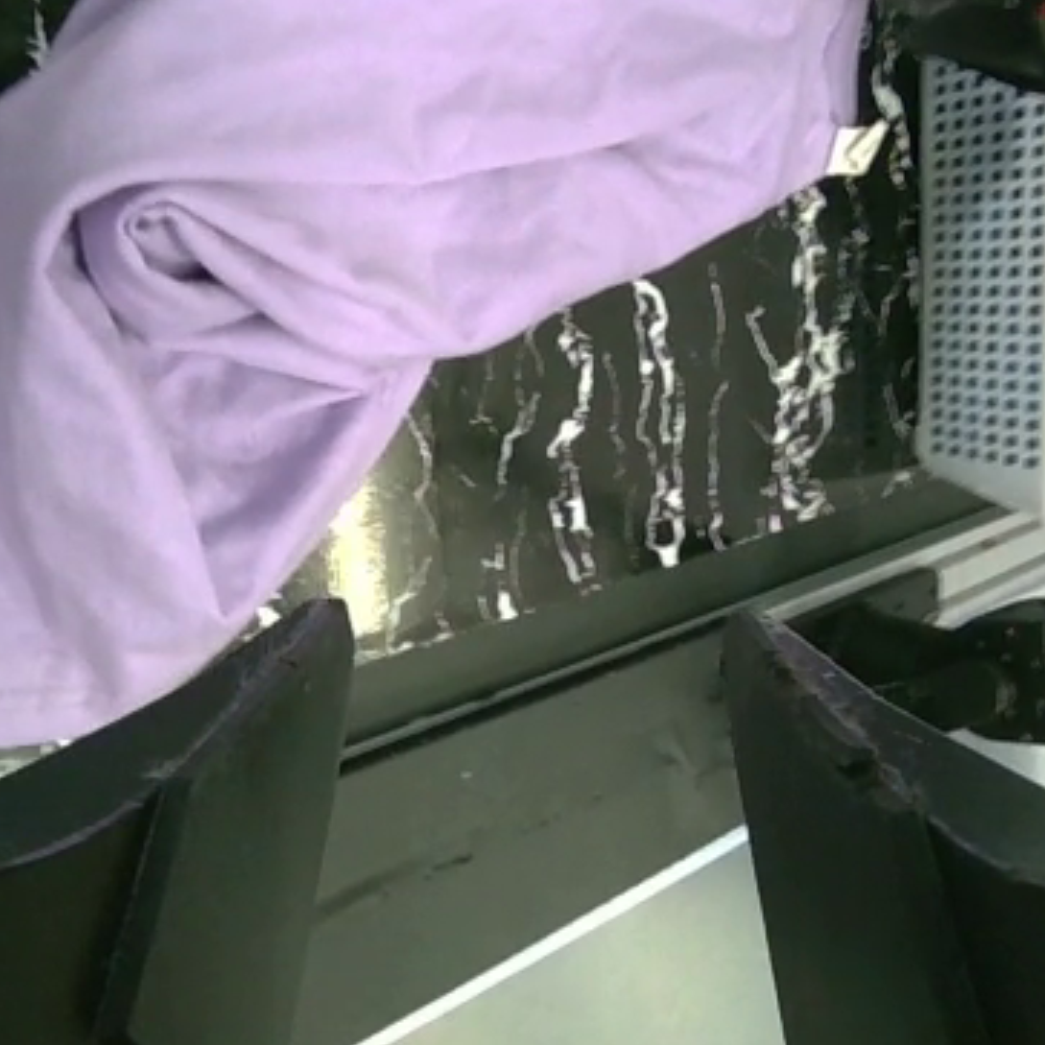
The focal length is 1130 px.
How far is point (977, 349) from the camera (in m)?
0.65
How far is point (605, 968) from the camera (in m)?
0.57
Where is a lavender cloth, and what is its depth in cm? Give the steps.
Position in the image: (436, 79)
Edges: (46, 62), (370, 470)
Size in pixels = √((370 − 46)² + (470 − 62)²) = 521 px
True size ≈ 18.2 cm
Distance from the camera = focal length × true size ÷ size in pixels = 1130 × 18.2 ÷ 521 = 39.5 cm
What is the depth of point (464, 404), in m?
0.48
